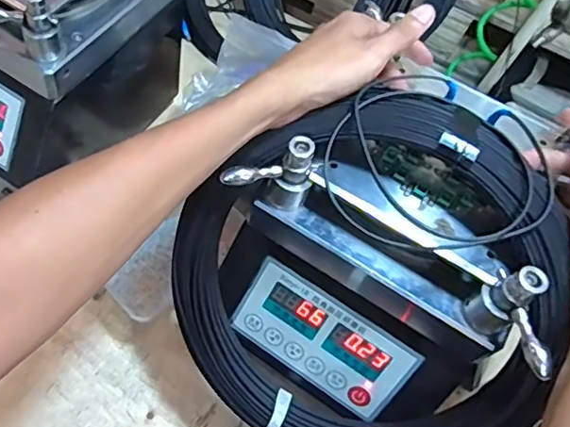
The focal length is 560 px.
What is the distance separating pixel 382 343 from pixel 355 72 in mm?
227

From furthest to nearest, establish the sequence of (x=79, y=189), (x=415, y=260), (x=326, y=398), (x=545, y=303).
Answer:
1. (x=326, y=398)
2. (x=415, y=260)
3. (x=545, y=303)
4. (x=79, y=189)

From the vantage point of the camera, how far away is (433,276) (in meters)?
0.466

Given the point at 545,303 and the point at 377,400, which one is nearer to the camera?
the point at 545,303

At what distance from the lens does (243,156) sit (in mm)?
436

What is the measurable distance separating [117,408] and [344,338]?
0.259 m

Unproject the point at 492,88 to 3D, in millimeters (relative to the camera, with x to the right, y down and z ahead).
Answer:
(303, -188, 898)

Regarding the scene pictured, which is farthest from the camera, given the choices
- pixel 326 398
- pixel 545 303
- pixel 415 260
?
pixel 326 398

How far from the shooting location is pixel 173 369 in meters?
0.608

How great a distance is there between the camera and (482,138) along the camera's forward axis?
1.354 ft

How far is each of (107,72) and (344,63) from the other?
0.394 meters

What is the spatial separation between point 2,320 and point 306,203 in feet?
0.846

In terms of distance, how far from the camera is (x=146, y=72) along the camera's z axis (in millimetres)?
743

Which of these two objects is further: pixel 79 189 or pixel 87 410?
pixel 87 410

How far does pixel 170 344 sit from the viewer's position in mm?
624

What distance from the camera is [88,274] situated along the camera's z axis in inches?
12.13

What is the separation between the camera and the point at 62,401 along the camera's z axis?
1.859ft

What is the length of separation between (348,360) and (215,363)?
0.381ft

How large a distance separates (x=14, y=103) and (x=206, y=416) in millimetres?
383

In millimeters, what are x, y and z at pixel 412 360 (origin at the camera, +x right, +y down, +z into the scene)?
(102, 122, 486)

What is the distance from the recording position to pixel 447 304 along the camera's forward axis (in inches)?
17.65

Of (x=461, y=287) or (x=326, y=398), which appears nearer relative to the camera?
(x=461, y=287)

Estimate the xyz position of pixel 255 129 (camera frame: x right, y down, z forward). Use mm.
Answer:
(-22, -58, 393)
